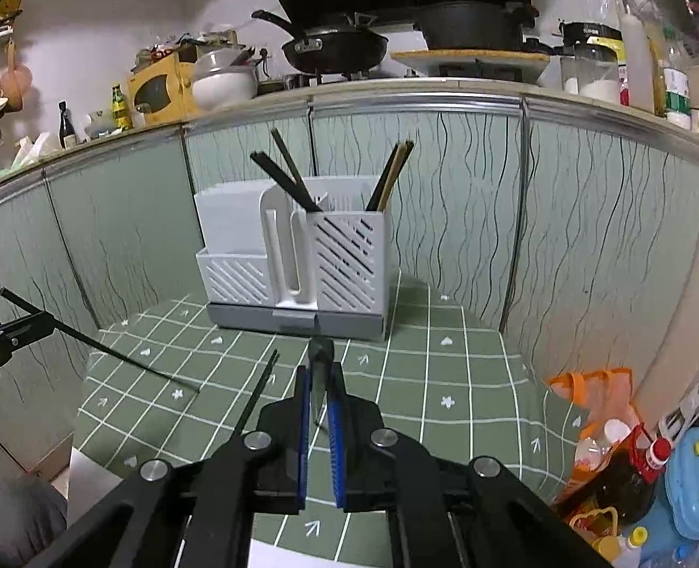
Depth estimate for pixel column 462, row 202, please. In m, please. 0.617 m
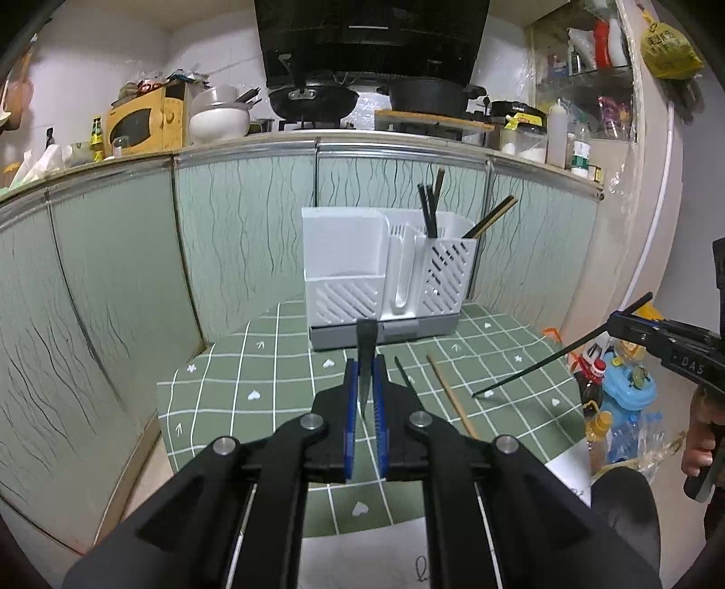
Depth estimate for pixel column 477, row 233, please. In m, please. 0.356 m
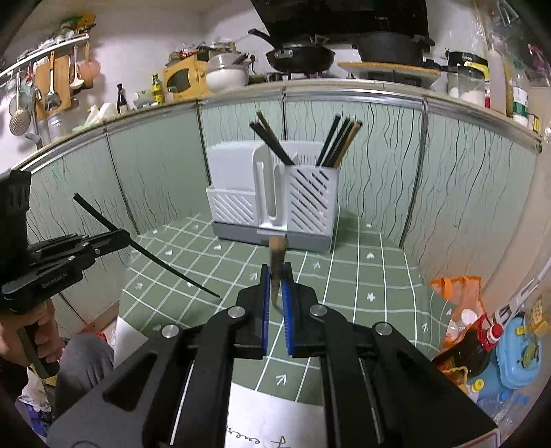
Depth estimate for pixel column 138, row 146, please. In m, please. 0.666 m
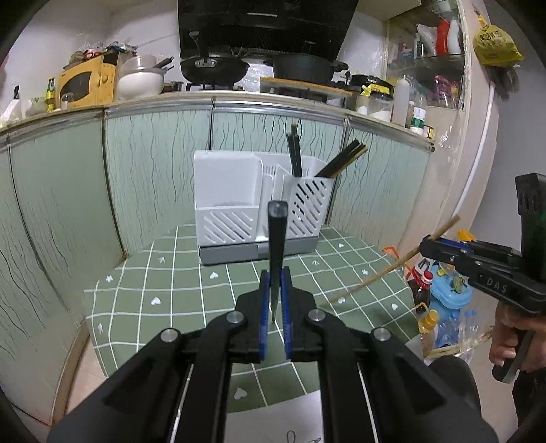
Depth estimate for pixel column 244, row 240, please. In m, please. 0.364 m
